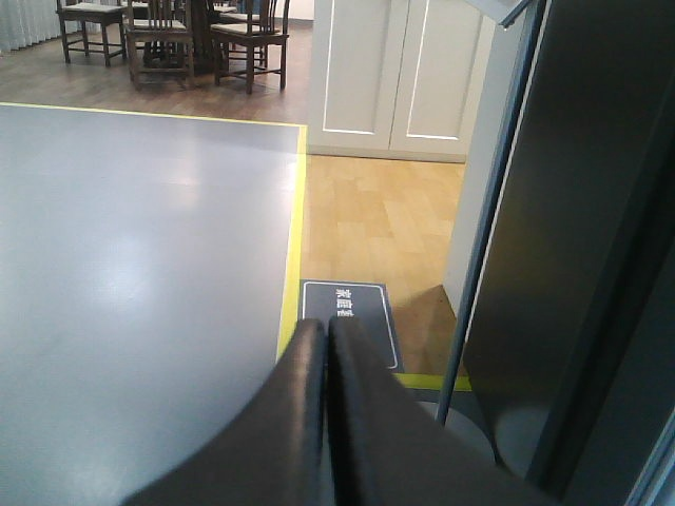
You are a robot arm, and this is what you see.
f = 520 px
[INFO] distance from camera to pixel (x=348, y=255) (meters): 2.04
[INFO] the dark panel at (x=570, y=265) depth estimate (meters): 0.91
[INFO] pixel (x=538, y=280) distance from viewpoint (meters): 1.02
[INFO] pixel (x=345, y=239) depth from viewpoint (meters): 2.15
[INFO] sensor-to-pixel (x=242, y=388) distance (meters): 1.37
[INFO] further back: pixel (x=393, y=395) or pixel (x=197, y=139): pixel (x=197, y=139)
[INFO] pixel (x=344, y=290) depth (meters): 1.81
